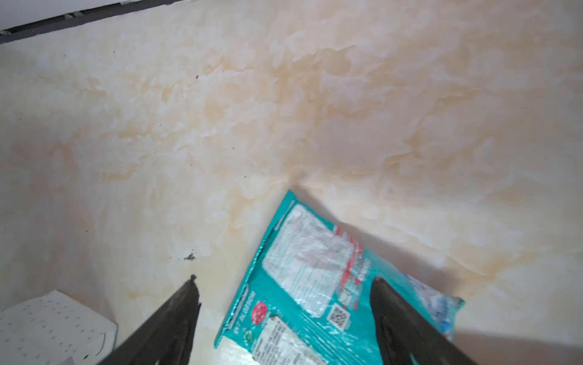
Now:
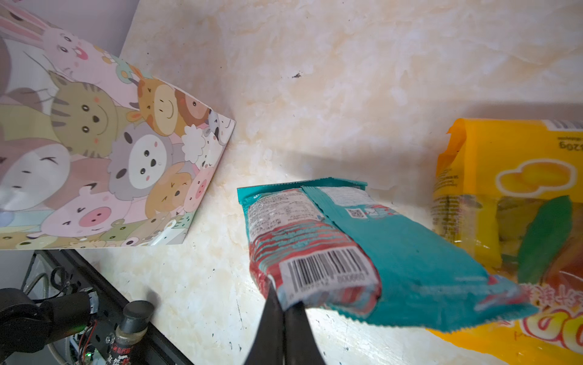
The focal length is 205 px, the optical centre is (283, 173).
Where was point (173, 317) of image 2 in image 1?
out of view
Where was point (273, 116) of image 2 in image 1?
hidden
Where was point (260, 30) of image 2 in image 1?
[133, 177]
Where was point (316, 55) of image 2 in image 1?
[211, 227]
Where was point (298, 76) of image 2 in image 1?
[192, 257]
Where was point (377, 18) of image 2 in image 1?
[280, 177]
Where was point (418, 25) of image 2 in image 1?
[332, 195]
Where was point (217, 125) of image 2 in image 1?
out of view
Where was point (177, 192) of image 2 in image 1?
out of view
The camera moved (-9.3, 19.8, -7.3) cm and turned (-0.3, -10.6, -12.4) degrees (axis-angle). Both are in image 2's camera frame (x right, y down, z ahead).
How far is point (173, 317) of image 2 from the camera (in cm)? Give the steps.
Same point in image 1: out of view, so can't triangulate
Depth: about 31.2 cm
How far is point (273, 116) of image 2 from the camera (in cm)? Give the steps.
Same point in image 1: hidden, so can't triangulate
Depth: about 30.8 cm
